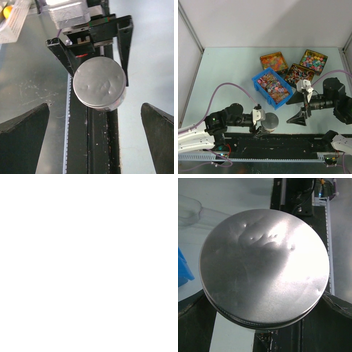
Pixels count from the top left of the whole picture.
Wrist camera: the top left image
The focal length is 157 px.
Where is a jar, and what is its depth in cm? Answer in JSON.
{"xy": [99, 81], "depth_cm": 24.2}
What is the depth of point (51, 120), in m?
0.495
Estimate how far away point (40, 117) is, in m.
0.129
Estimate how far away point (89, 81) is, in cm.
24.6
